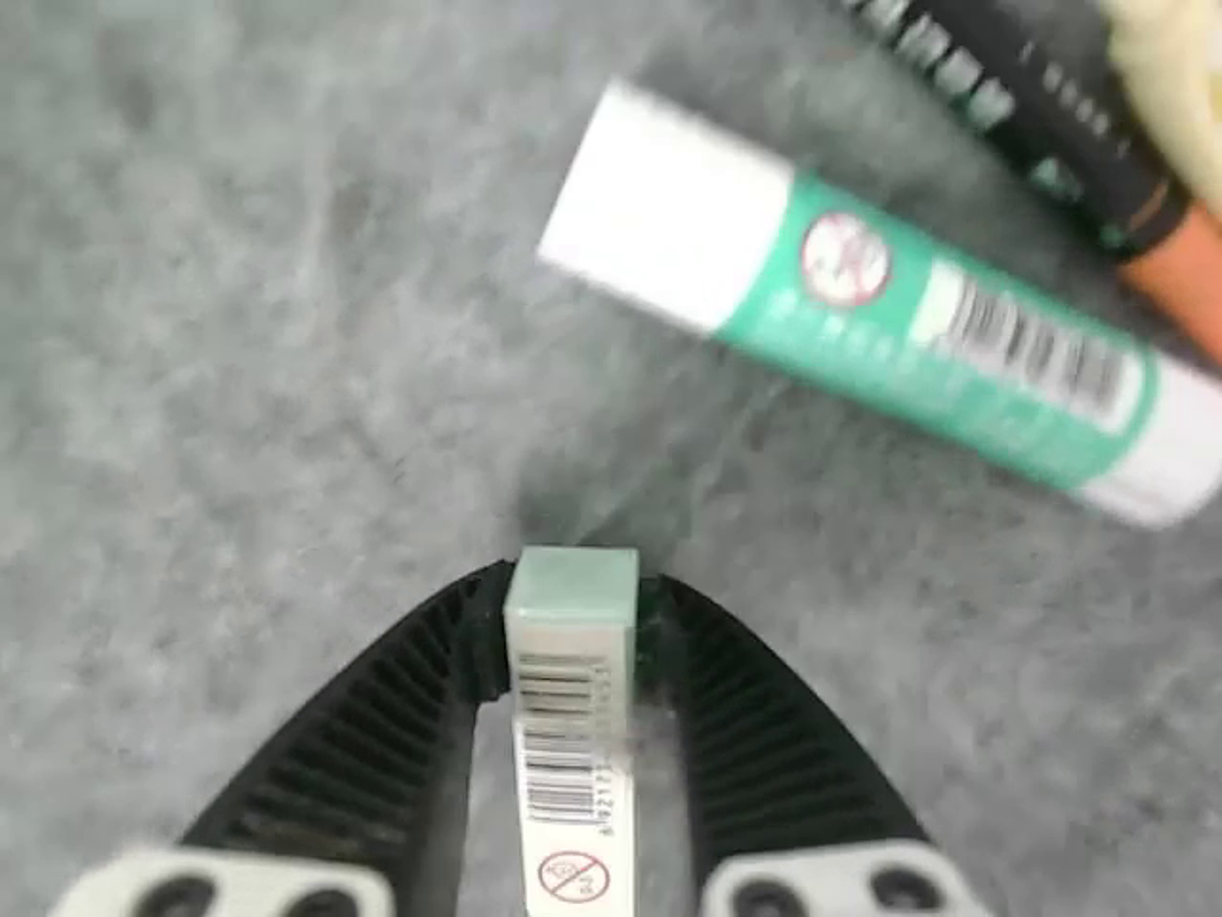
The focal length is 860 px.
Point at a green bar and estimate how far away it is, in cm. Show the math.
Position in the image: (569, 612)
Edges: (513, 731), (629, 732)
Span in pixels = √((629 - 513)² + (732 - 731)²) = 116 px
Physical span ≈ 1.6 cm
Depth = focal length · physical span / span in pixels = 860 · 1.6 / 116 = 11.9 cm
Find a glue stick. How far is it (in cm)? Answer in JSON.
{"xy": [879, 316], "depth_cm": 9.4}
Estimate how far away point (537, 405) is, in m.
0.117
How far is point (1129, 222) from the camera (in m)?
0.100
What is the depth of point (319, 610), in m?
0.130
